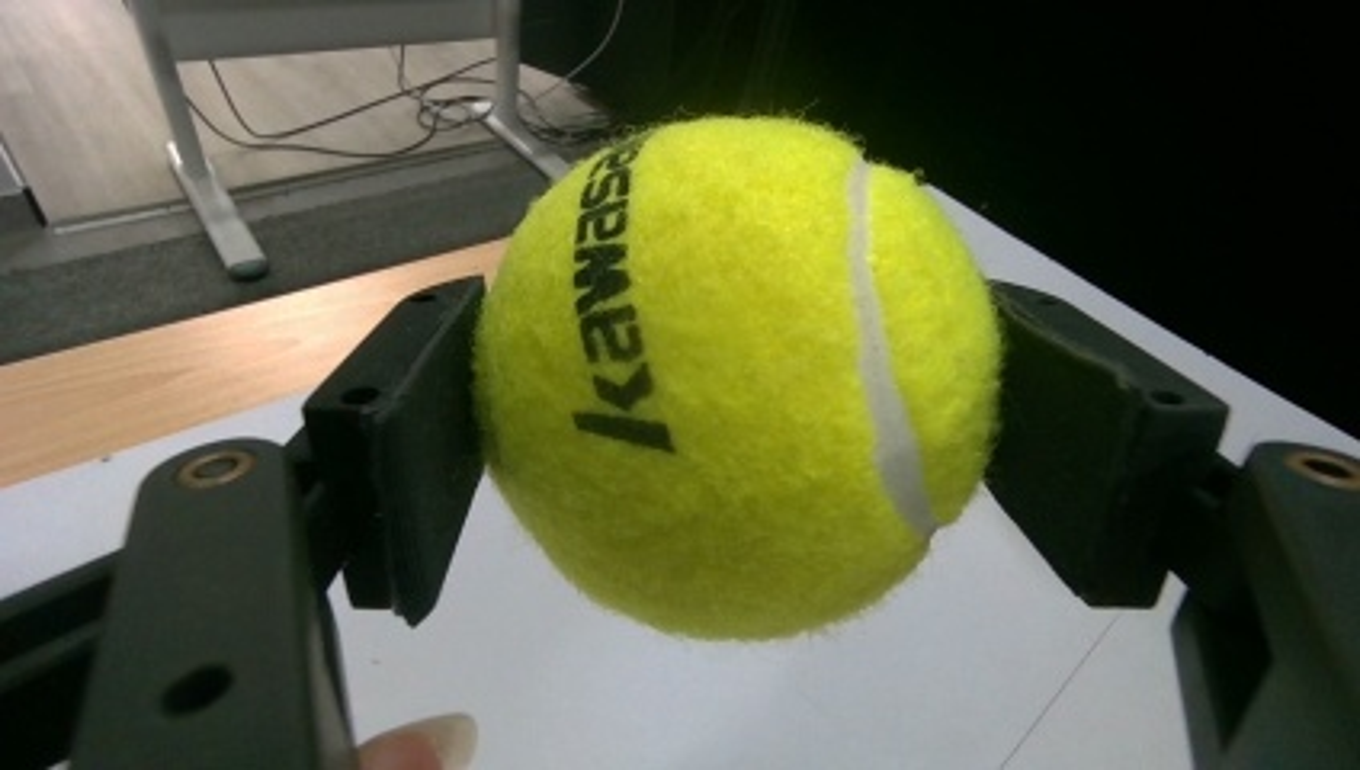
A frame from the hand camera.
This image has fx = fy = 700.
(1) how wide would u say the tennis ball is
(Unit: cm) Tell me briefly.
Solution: Probably around 6.7 centimeters.
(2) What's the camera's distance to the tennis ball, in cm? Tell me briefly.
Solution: 7.3 centimeters from the camera.
